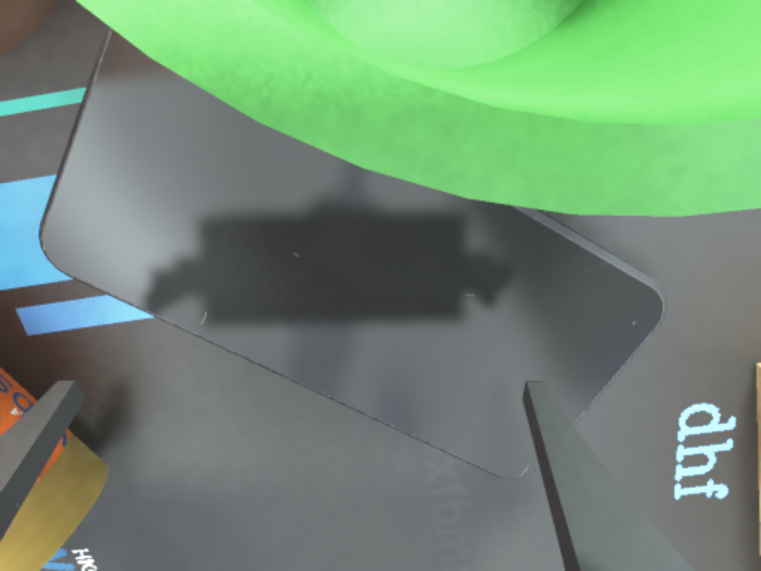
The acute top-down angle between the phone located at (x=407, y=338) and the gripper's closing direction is 30°.
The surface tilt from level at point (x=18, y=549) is 49°.
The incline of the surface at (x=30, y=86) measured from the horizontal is 0°.
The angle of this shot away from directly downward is 23°.
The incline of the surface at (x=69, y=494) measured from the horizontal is 84°.
